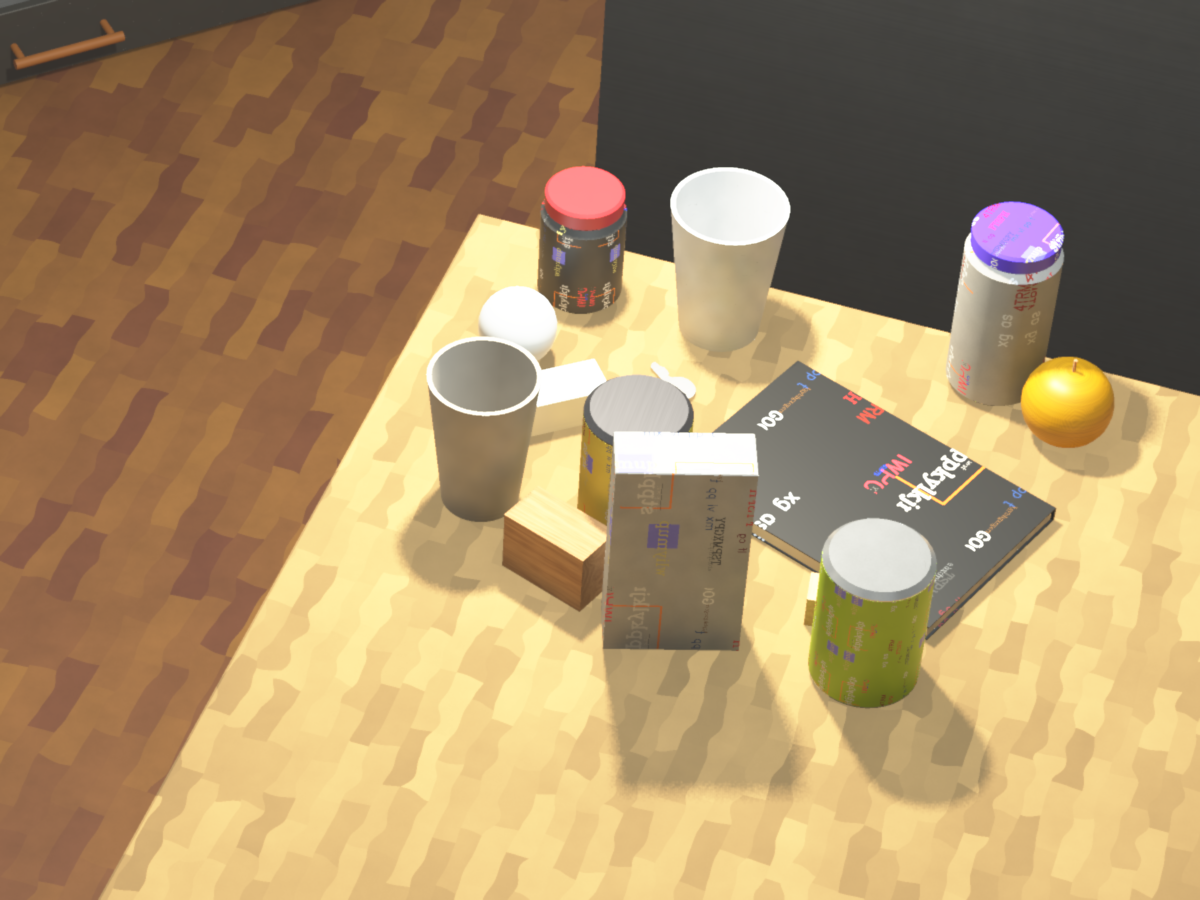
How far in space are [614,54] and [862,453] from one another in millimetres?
620

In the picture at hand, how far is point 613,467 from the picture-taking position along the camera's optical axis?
230.2cm

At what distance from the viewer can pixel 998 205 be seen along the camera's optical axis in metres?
2.522

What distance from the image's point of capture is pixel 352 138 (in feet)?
12.525

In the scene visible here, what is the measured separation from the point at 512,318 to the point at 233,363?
1.054 meters

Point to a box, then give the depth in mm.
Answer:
[678, 540], 2322 mm

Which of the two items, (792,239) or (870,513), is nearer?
(870,513)

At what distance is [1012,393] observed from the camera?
2.566 metres

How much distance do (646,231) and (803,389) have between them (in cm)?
59.7

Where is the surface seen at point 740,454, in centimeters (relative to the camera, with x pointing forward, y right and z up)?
(229.5, 8.9, -0.3)

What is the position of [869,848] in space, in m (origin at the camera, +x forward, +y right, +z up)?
(2.280, 0.171, -0.252)

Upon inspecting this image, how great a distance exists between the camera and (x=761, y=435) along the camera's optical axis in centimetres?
252.9

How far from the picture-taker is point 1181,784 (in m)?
2.332

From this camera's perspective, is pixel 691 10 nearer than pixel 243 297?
Yes

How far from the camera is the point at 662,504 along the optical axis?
2298 millimetres

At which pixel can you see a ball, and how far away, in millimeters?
(520, 320), 2547 millimeters

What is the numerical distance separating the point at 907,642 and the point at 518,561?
278 mm

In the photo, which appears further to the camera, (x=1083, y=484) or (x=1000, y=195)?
(x=1000, y=195)

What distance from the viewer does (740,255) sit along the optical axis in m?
2.530
